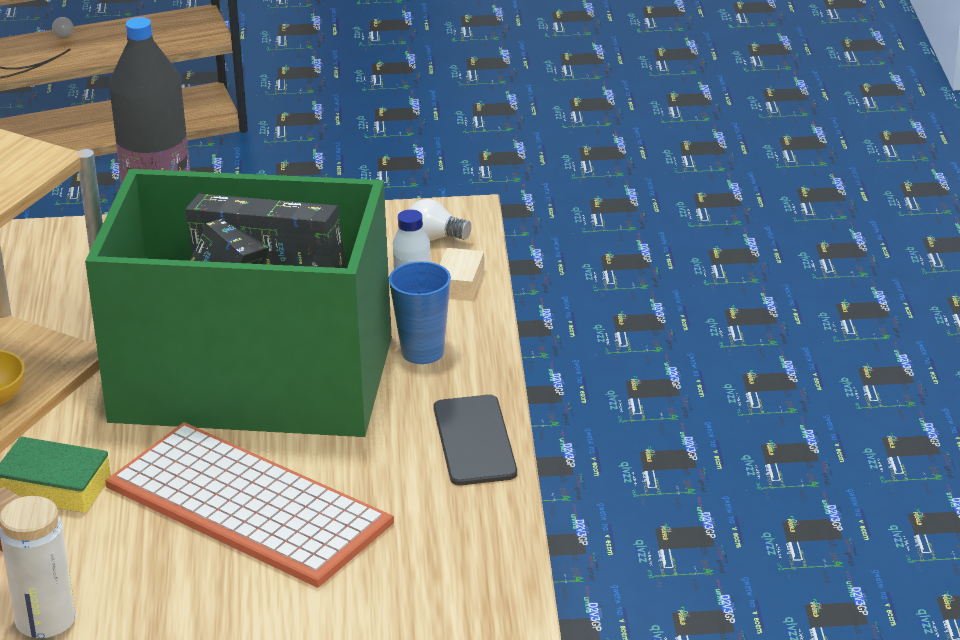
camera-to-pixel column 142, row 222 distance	2.8 metres
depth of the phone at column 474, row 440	2.7 metres
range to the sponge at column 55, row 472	2.6 metres
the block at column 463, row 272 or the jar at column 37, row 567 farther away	The block
